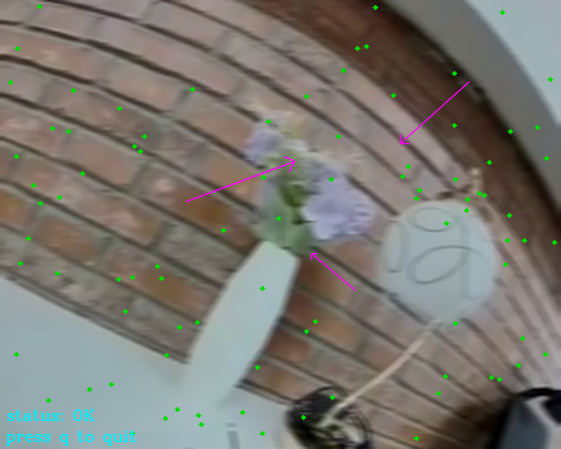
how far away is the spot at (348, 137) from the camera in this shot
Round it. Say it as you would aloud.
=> forty-five centimetres
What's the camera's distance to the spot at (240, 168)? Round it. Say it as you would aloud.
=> forty centimetres
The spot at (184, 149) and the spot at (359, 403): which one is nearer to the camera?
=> the spot at (184, 149)
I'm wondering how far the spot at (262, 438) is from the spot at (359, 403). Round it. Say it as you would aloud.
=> twenty-six centimetres
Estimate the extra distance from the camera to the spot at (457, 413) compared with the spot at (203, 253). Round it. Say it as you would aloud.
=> sixteen centimetres
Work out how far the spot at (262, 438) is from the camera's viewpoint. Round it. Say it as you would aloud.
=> twenty-eight centimetres
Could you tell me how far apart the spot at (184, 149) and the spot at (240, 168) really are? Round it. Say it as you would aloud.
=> eight centimetres
